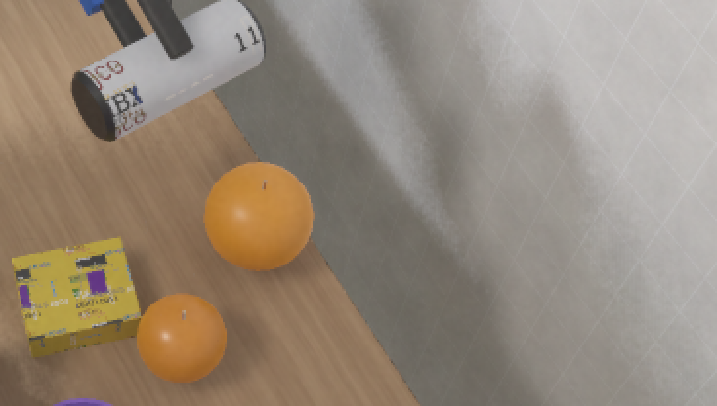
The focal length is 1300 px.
<question>Pixel (108, 84) closer than 2 metres to the lens? Yes or no?</question>
<answer>Yes</answer>
<question>Along the viewing direction, how far away is pixel (180, 81) (m)?</question>
<answer>0.883 metres</answer>
<question>What distance separates pixel (145, 268) from the camera (m)?</question>
<answer>0.985 metres</answer>
